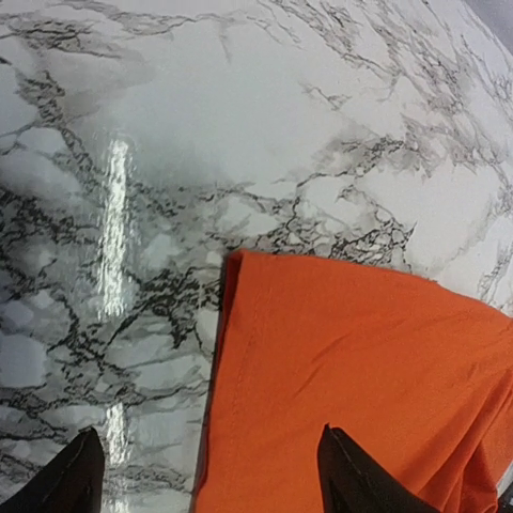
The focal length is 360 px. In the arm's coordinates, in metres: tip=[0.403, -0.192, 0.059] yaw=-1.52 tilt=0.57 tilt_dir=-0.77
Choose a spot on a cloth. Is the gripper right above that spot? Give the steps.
Cloth: pixel (391, 358)
Going straight down, the gripper lands at: (157, 390)
Offset right in the picture ~ 0.145 m
Offset up in the picture ~ -0.012 m, ignoring height (the point only appears above the landing spot because of the viewpoint)
Picture right, in the arm's axes = (cos(yaw), sin(yaw)) = (cos(-1.52), sin(-1.52)) = (0.051, -0.999)
Picture up, in the arm's axes = (-sin(yaw), cos(yaw)) = (0.999, 0.051)
Move = offset right * picture right + offset up * picture up = 0.145 * (0.051, -0.999) + (-0.012) * (0.999, 0.051) = (-0.005, -0.145) m
Goal = tip + move = (0.403, -0.192) + (-0.005, -0.145) = (0.398, -0.337) m
Distance to move = sqrt((-0.005)**2 + (-0.145)**2) = 0.145 m
Lined up (within 0.02 m)? 0.145 >= 0.02, so no
